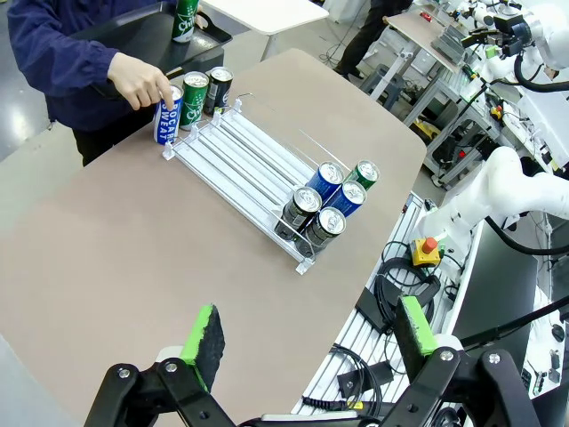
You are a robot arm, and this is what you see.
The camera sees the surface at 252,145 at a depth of 73 centimeters.
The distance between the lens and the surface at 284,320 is 56 centimeters.
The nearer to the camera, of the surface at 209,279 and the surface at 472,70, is the surface at 209,279.
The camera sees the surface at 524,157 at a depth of 181 centimeters.
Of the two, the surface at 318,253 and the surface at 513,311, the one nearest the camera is the surface at 318,253.
